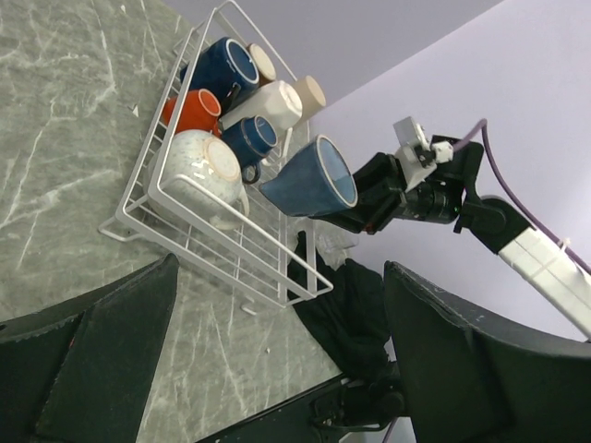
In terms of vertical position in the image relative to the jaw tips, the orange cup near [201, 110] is further up.
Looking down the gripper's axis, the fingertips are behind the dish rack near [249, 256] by 14.7 cm.
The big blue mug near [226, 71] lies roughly 42.0 cm from the fingertips.
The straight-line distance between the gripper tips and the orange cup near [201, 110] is 35.7 cm.
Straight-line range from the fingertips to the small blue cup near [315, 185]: 26.7 cm.
